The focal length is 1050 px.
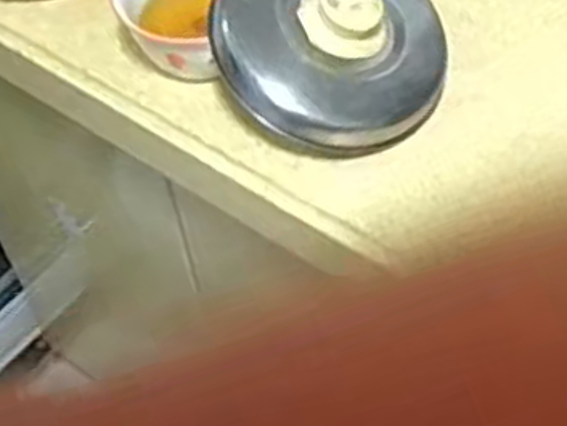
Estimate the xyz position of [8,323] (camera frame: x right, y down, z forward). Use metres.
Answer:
(-0.343, 0.140, 1.356)

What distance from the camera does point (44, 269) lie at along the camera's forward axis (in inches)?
51.81

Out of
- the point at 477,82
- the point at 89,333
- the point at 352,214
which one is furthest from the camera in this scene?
the point at 89,333

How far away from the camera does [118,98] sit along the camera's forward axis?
762 millimetres

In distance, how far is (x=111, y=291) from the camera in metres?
1.33

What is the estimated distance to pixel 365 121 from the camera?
0.71 metres

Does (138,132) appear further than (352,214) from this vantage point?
Yes

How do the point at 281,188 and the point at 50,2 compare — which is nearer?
the point at 281,188

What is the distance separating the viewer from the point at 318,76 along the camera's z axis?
27.64 inches

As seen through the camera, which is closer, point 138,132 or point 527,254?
point 527,254

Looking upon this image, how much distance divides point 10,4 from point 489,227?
15.81 inches

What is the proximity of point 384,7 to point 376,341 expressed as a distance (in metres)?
0.23

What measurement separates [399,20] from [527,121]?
116 mm

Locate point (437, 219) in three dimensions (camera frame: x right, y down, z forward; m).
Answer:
(0.101, 0.004, 0.684)

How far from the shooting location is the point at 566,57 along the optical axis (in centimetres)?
76.4

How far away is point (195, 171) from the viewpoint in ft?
2.40

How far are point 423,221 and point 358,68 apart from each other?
0.12m

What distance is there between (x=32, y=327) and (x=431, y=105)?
0.78 m

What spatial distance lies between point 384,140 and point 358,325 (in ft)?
0.42

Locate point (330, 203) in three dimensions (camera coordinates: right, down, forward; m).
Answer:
(0.031, -0.006, 0.686)

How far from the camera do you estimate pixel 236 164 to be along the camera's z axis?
2.352 feet

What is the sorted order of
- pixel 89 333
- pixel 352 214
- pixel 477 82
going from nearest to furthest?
pixel 352 214
pixel 477 82
pixel 89 333

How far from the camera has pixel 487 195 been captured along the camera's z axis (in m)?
0.70
